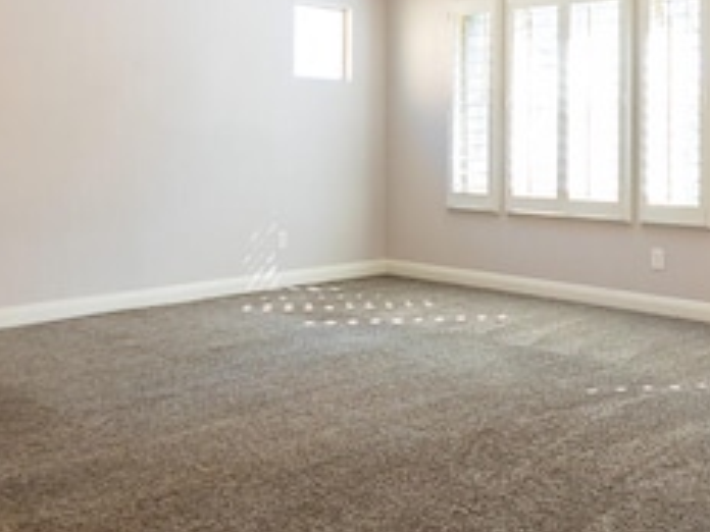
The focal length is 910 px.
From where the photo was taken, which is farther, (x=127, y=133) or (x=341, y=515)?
(x=127, y=133)

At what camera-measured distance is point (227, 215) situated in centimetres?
673

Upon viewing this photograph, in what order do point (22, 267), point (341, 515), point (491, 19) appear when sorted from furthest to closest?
point (491, 19) > point (22, 267) > point (341, 515)

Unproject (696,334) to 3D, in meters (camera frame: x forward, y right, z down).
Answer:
(5.41, 2.04, 0.39)

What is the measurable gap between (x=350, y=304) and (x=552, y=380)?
7.38ft

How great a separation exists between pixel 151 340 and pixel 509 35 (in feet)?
11.3

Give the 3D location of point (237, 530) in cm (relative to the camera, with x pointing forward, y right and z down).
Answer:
(282, -34, 76)

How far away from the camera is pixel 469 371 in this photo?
4634 millimetres

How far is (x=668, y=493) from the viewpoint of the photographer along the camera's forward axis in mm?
3046

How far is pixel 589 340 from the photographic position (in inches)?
207

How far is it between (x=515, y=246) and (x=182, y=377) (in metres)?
3.16

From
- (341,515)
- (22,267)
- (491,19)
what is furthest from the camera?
(491,19)

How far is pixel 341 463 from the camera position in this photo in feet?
11.1

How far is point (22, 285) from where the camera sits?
580 centimetres

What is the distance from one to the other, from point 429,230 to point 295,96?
1.54m

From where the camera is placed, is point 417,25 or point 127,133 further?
point 417,25

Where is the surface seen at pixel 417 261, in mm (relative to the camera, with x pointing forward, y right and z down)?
(7591, 532, -63)

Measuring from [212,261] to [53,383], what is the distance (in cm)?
236

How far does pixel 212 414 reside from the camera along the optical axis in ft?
13.0

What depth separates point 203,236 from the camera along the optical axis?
662 centimetres

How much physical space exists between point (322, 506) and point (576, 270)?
395cm

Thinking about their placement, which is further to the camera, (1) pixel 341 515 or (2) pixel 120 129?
(2) pixel 120 129

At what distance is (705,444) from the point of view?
3522 millimetres
